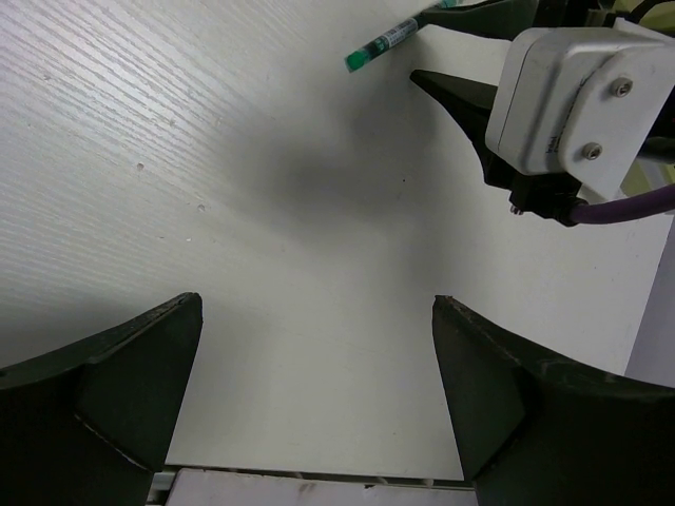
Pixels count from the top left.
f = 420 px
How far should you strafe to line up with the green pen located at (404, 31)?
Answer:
51 millimetres right.
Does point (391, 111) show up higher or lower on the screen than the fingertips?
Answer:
Higher.
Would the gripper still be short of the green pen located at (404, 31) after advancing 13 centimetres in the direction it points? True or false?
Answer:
True.
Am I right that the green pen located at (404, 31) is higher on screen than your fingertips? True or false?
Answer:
True.
